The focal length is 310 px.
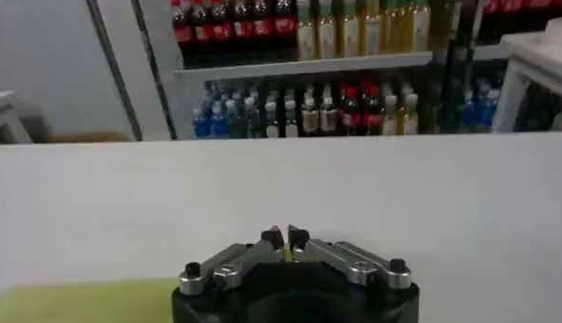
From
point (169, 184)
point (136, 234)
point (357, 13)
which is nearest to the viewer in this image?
point (136, 234)

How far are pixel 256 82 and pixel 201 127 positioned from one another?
30.6 cm

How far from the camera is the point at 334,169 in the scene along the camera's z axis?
35.0 centimetres

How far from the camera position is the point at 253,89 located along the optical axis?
1.271 meters

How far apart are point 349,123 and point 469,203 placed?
2.889ft

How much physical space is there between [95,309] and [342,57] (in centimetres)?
100.8

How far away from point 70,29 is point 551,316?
2177 millimetres

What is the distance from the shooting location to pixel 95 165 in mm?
421

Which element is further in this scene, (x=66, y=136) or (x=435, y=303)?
(x=66, y=136)

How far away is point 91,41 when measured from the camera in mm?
1723

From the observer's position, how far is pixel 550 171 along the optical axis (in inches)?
12.06

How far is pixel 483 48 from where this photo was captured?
35.61 inches

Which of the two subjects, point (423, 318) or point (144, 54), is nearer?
point (423, 318)

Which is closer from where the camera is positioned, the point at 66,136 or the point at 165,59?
the point at 165,59

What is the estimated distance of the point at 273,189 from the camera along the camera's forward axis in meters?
0.327

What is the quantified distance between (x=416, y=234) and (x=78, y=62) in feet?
6.906

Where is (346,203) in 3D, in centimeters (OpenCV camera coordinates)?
(6.2, 4.0, 29.5)

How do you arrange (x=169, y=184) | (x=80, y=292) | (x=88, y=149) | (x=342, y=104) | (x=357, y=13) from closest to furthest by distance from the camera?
1. (x=80, y=292)
2. (x=169, y=184)
3. (x=88, y=149)
4. (x=357, y=13)
5. (x=342, y=104)

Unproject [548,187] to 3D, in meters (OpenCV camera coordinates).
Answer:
(0.246, 0.024, 0.286)

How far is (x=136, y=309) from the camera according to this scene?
0.216m

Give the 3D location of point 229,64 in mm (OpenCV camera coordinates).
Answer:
(-183, -341, 1107)

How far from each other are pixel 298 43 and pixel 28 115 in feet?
6.526

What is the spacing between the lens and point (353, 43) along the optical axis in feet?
3.374
